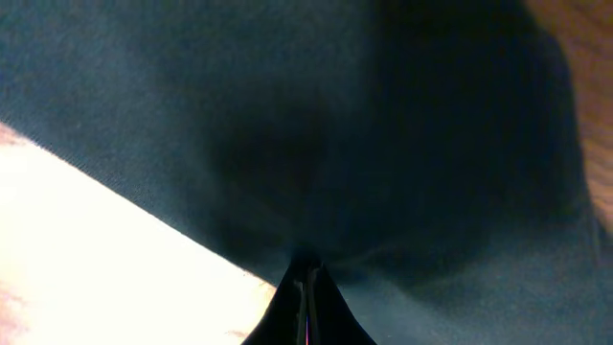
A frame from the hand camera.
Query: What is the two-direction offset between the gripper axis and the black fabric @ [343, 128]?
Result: right 1.1 centimetres; up 4.6 centimetres
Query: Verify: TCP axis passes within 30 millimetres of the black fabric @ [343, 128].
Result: no
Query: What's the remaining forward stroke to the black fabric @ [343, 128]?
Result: ~1.0 centimetres
